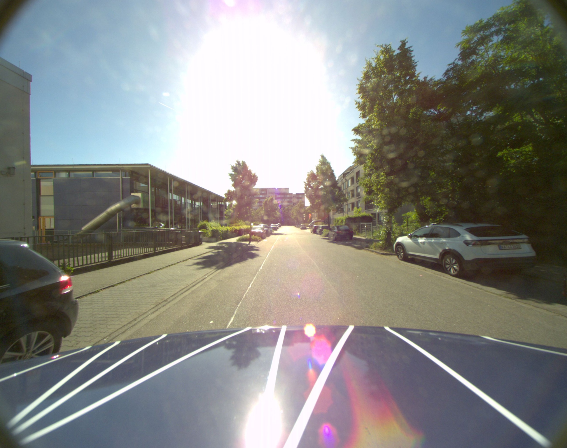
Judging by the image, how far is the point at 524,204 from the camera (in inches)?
305

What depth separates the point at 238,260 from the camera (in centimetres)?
972

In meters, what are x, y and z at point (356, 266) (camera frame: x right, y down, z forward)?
(2.90, 1.62, 8.02)

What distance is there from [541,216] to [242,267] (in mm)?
10612

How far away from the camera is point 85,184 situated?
60.2 ft

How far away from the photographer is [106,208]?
1839 cm

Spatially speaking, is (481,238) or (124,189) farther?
(124,189)

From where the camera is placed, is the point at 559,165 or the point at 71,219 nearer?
the point at 559,165

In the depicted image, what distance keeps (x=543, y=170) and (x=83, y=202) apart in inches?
1175

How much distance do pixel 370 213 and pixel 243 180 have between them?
2428 centimetres

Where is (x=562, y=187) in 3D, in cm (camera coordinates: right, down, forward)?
(864, -119, 619)

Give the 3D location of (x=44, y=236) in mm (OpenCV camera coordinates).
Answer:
(-17959, 793, 14912)

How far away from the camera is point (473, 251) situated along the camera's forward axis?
5.15 m

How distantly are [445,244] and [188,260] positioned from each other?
385 inches

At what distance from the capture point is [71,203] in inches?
725

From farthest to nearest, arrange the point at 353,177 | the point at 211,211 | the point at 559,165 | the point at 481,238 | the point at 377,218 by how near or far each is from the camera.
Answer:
the point at 353,177, the point at 211,211, the point at 377,218, the point at 559,165, the point at 481,238

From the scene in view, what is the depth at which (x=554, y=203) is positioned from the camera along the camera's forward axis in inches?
257

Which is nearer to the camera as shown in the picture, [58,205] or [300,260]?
[300,260]

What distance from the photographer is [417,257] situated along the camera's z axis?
7.18m

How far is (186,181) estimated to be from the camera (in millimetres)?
25169

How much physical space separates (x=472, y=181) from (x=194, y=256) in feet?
47.1

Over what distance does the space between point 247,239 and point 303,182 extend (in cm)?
1162

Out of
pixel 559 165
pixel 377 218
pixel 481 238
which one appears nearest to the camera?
pixel 481 238
